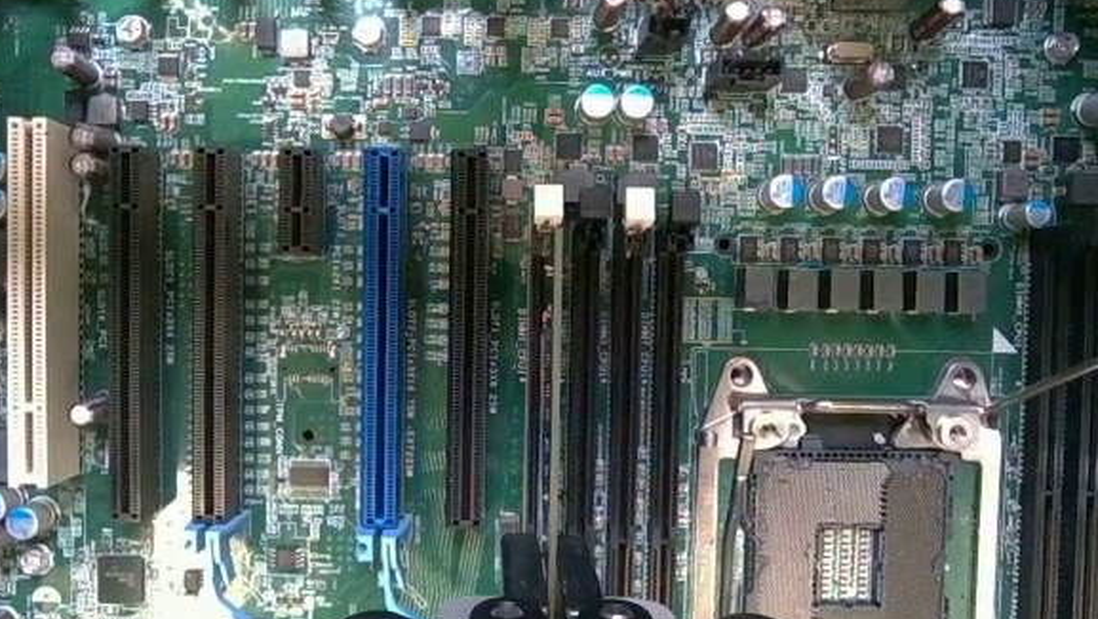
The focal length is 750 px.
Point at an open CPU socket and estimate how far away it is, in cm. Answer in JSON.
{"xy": [849, 530], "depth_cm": 18.5}
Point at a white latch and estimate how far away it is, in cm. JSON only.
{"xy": [545, 206], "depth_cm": 16.8}
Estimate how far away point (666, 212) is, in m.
0.183
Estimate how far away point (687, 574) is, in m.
0.187
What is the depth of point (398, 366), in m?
0.180
